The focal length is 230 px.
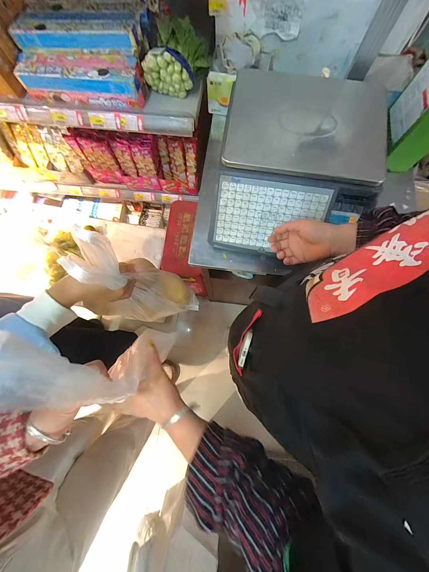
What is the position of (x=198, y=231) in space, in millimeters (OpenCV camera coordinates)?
(-42, -148, 607)

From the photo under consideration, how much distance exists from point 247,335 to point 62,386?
29.4cm

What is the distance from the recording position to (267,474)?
29.0cm

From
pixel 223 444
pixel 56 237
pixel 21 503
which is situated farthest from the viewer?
pixel 56 237

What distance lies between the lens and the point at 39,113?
648 millimetres

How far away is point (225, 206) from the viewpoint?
50.4 centimetres

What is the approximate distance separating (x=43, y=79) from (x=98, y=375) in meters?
0.748

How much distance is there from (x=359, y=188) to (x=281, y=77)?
294mm

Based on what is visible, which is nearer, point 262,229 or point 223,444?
point 223,444

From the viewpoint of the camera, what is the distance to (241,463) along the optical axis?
0.974 feet

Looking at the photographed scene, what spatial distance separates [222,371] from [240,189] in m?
0.912

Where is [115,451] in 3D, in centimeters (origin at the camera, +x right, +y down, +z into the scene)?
(-30.9, 51.6, 70.2)

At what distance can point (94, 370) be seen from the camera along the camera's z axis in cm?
30.4

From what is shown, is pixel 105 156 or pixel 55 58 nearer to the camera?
pixel 55 58

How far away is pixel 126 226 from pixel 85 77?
1.903 ft

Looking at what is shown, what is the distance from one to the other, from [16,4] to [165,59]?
0.449 meters

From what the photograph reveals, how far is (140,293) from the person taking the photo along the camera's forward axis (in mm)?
450

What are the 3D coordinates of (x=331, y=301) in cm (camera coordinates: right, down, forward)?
(10.7, 1.4, 20.6)

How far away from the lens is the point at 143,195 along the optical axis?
3.191 feet

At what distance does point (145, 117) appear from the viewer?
0.611 m

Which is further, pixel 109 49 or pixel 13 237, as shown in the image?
pixel 13 237

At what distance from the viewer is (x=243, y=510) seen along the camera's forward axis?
0.262 metres

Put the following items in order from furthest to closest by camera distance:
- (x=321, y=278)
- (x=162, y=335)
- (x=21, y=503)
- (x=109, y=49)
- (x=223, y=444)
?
(x=162, y=335) > (x=109, y=49) > (x=21, y=503) > (x=223, y=444) > (x=321, y=278)
